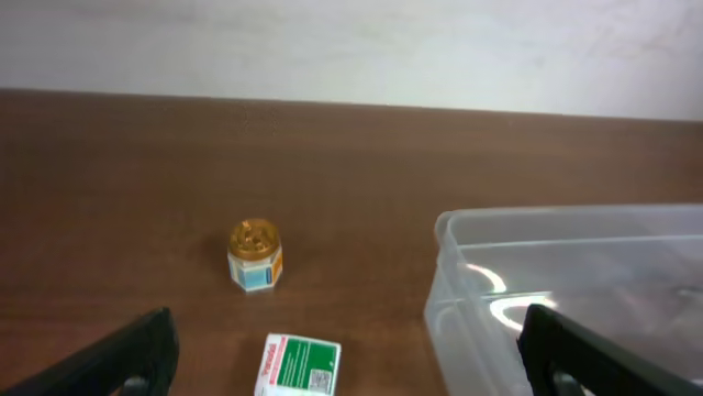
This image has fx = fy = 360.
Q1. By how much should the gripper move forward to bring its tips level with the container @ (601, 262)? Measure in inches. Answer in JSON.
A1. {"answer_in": 7.2}

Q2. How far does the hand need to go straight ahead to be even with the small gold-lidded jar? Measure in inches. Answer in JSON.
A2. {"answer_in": 6.1}

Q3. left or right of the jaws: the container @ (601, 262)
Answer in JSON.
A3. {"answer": "right"}

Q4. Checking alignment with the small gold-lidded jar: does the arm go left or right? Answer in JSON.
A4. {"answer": "left"}

